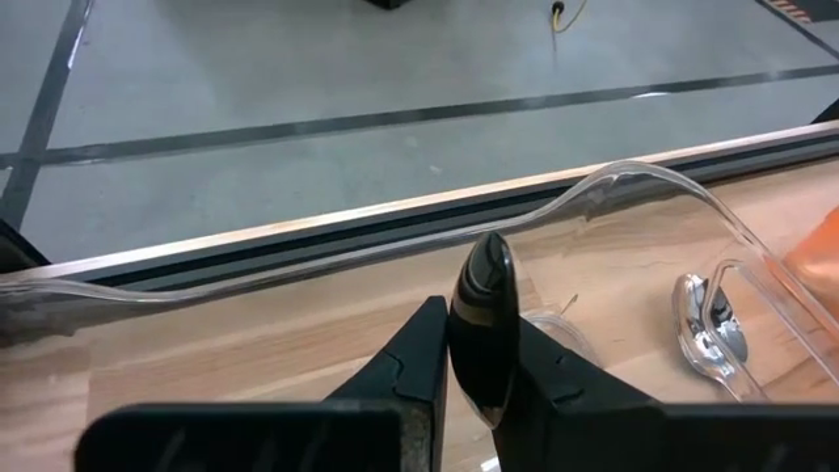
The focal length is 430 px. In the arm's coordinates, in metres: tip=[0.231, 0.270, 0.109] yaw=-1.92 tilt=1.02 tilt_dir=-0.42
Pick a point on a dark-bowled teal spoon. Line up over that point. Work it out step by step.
Dark-bowled teal spoon: at (484, 308)
Spot straight below the gripper: (462, 313)
Error right in the image ≈ -0.001 m
Error up in the image ≈ -0.012 m
Image right, in the arm's axes = (cos(yaw), sin(yaw)) = (cos(-1.92), sin(-1.92)) = (-0.342, -0.940)
Image up, in the arm's axes = (-sin(yaw), cos(yaw)) = (0.940, -0.342)
Move = error right × image right + error up × image up = -0.001 × (-0.342, -0.940) + (-0.012) × (0.940, -0.342) = (-0.011, 0.005) m
Target = tip + move = (0.231, 0.270) + (-0.011, 0.005) = (0.220, 0.275) m
Length of the move = √((-0.011)² + 0.005²) = 0.012 m
Lined up to begin with (within 0.02 m)? 0.012 < 0.02, so yes
